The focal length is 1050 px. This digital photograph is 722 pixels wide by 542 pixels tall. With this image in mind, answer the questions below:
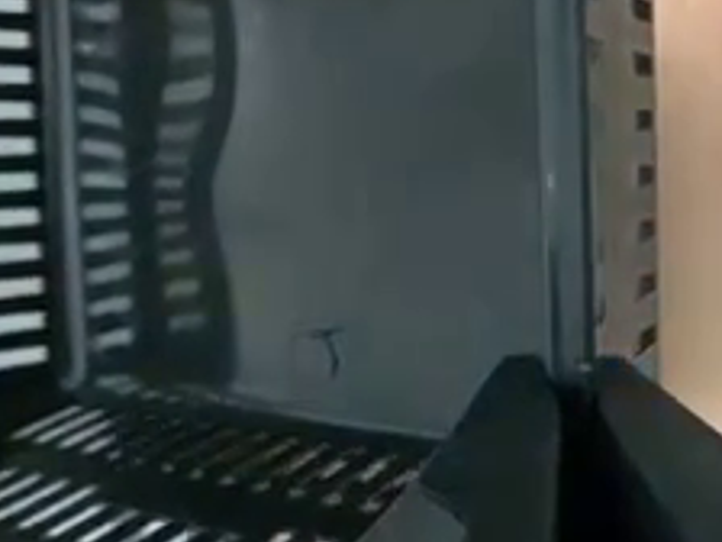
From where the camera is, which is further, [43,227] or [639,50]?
[43,227]

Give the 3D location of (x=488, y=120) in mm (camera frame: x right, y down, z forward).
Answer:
(22, -26, 179)

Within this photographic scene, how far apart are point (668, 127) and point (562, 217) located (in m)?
0.15

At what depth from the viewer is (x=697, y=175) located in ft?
0.78

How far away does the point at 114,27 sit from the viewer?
0.23 meters

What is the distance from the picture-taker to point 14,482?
0.674 ft

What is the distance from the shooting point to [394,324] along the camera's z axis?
0.642 feet

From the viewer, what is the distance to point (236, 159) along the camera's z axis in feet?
0.71

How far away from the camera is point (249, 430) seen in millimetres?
211

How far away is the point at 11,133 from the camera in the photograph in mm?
242

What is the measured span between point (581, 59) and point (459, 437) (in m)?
0.04

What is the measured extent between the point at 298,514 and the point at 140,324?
0.241 feet

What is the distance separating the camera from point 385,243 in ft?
0.64

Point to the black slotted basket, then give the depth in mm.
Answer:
(146, 130), 229 mm

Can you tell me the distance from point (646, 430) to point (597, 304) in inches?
0.85

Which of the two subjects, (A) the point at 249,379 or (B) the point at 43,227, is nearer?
(A) the point at 249,379

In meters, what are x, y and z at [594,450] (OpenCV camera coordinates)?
(0.021, 0.016, 0.090)
